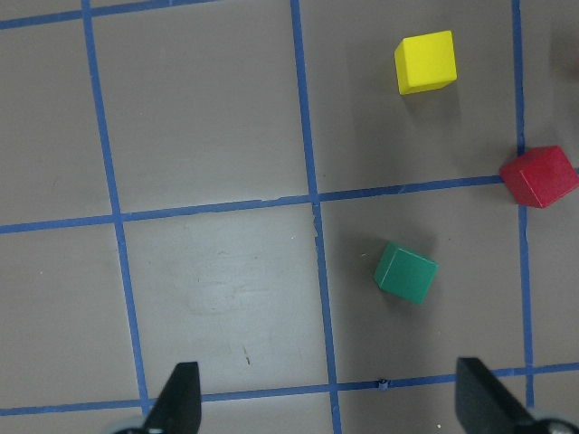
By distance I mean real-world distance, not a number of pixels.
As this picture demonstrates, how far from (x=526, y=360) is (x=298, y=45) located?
46.6 cm

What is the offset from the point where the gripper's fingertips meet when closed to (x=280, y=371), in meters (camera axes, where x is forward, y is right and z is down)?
(0.365, -0.027, 0.133)

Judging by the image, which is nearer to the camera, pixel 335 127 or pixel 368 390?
pixel 335 127

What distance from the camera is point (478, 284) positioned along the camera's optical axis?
0.503m

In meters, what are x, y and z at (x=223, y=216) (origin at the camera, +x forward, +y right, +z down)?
(0.504, -0.083, -0.003)

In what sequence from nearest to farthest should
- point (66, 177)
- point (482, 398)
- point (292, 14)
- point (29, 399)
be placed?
point (482, 398) → point (292, 14) → point (66, 177) → point (29, 399)

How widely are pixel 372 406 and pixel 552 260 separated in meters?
0.281

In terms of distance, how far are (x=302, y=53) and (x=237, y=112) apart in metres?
0.100

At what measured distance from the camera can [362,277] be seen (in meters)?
0.507

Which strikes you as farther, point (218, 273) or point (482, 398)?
point (218, 273)

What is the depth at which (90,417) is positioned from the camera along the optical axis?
0.541 metres

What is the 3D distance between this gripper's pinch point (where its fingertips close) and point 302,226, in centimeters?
34.5

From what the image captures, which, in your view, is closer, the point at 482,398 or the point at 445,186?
the point at 482,398

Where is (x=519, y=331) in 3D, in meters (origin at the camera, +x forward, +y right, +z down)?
(0.508, 0.277, 0.137)

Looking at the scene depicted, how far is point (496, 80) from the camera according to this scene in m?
0.475

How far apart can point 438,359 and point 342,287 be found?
0.487 feet

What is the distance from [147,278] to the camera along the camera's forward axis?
51.6cm

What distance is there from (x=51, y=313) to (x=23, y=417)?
0.149 meters

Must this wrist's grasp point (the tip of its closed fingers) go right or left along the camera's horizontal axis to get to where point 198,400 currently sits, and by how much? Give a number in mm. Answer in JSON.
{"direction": "left", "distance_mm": 45}

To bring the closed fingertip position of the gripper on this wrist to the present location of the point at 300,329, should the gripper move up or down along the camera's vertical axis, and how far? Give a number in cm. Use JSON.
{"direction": "down", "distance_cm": 7.9}

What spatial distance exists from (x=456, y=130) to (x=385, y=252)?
0.533 feet

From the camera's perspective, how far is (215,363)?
0.526 metres

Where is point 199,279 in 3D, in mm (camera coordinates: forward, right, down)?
(514, -113, 75)

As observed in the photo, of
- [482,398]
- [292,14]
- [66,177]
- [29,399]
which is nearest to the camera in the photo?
[482,398]

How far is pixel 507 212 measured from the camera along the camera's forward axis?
493 millimetres

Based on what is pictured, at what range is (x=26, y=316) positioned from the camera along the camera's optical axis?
0.528 metres

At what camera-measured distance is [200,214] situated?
50.5 cm
